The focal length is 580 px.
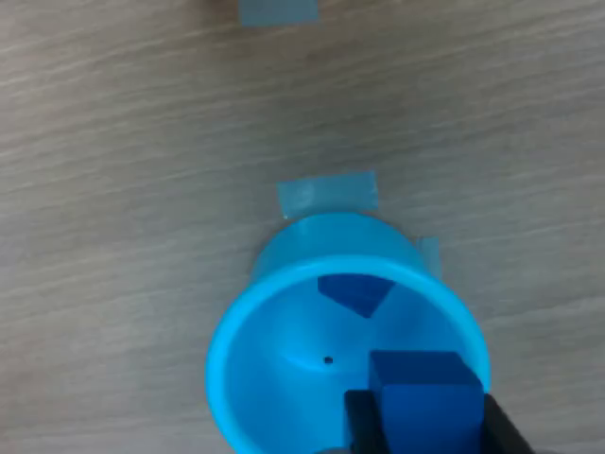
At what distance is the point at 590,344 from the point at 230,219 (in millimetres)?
183

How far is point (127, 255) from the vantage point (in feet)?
0.889

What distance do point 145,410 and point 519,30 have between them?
25.0 cm

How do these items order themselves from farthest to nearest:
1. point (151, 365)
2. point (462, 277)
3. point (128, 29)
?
point (151, 365), point (462, 277), point (128, 29)

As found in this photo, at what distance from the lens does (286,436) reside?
0.790 ft

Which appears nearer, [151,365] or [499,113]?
[499,113]

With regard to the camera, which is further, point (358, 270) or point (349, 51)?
point (349, 51)

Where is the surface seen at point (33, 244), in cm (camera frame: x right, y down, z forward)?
(-12.4, 0.7, 27.0)

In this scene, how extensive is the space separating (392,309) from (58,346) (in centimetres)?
16.6

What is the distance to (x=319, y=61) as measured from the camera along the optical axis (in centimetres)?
23.8

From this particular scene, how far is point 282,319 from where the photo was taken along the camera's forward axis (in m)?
0.272

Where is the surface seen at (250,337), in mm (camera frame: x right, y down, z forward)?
(-22, 45, 241)

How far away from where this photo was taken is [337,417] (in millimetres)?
258

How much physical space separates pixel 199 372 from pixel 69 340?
6.6 centimetres

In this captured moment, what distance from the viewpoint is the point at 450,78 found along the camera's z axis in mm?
240

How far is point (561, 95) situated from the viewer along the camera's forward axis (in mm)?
241

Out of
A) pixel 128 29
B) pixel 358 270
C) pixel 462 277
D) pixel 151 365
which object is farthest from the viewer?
pixel 151 365

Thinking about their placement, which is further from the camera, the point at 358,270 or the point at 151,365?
the point at 151,365

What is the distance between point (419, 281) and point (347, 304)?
5.4 centimetres

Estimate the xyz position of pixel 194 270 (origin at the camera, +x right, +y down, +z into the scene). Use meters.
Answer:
(-0.051, 0.020, 0.273)

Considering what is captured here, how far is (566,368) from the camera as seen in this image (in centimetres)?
28.7

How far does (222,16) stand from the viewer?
23.4cm

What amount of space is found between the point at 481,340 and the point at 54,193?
191 mm
